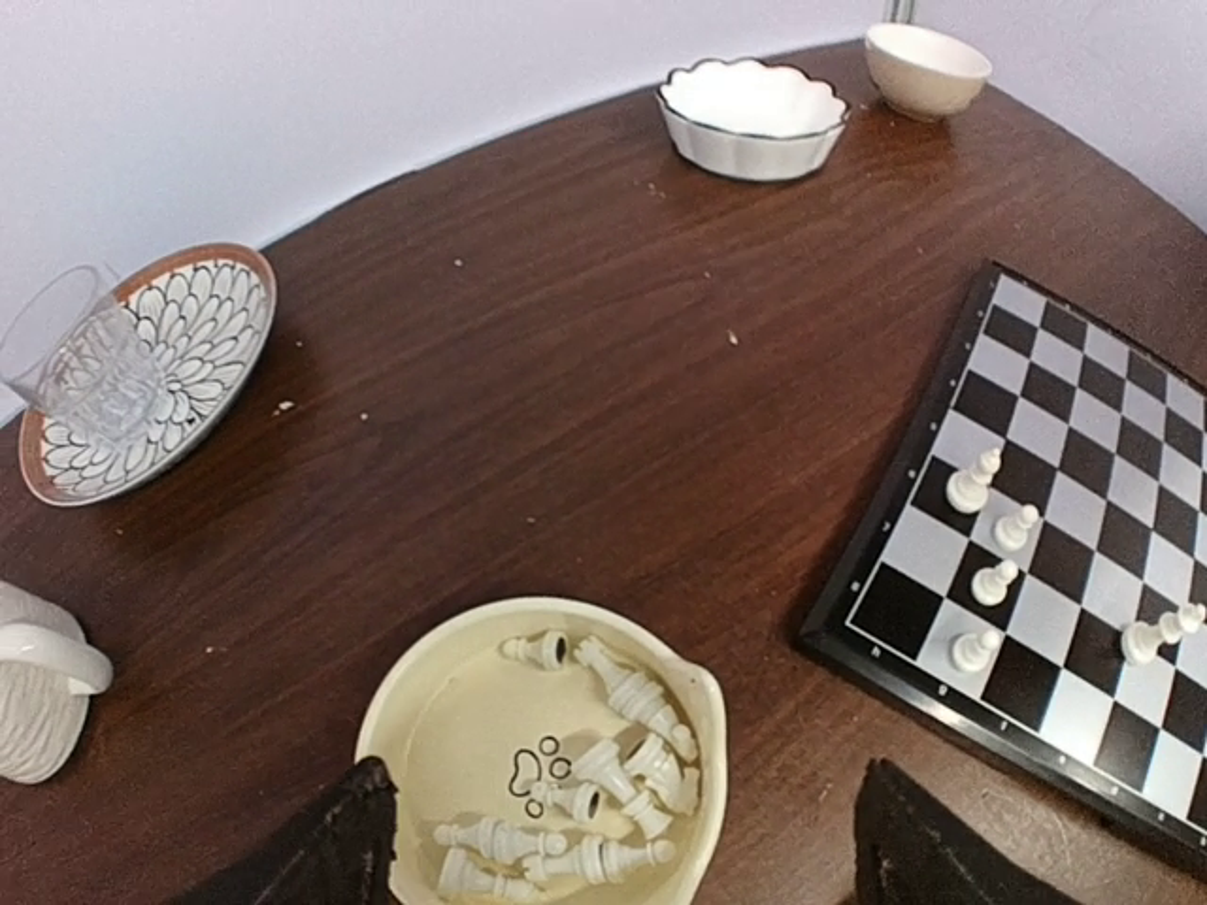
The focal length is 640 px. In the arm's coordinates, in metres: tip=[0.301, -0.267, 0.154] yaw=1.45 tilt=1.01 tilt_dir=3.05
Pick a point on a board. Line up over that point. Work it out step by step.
Board: pixel (1096, 423)
Going straight down, the gripper lands at: (642, 822)
Error right in the image ≈ 0.246 m
Error up in the image ≈ 0.167 m
Image right, in the arm's axes = (cos(yaw), sin(yaw)) = (cos(1.45), sin(1.45)) = (0.121, 0.993)
Image up, in the arm's axes = (-sin(yaw), cos(yaw)) = (-0.993, 0.121)
Move = error right * image right + error up * image up = 0.246 * (0.121, 0.993) + 0.167 * (-0.993, 0.121) = (-0.136, 0.264) m
Goal = tip + move = (0.301, -0.267) + (-0.136, 0.264) = (0.165, -0.003) m
Length of the move = sqrt((-0.136)^2 + 0.264^2) = 0.297 m
Lined up before moving (within 0.02 m)? 0.297 >= 0.02, so no
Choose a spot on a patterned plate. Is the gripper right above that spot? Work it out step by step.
Patterned plate: pixel (202, 302)
Going straight down, the gripper lands at: (642, 822)
Error right in the image ≈ -0.298 m
Error up in the image ≈ 0.288 m
Image right, in the arm's axes = (cos(yaw), sin(yaw)) = (cos(1.45), sin(1.45)) = (0.121, 0.993)
Image up, in the arm's axes = (-sin(yaw), cos(yaw)) = (-0.993, 0.121)
Move = error right * image right + error up * image up = -0.298 * (0.121, 0.993) + 0.288 * (-0.993, 0.121) = (-0.322, -0.261) m
Goal = tip + move = (0.301, -0.267) + (-0.322, -0.261) = (-0.021, -0.528) m
Length of the move = sqrt((-0.322)^2 + (-0.261)^2) = 0.414 m
Lined up (within 0.02 m)? 0.414 >= 0.02, so no
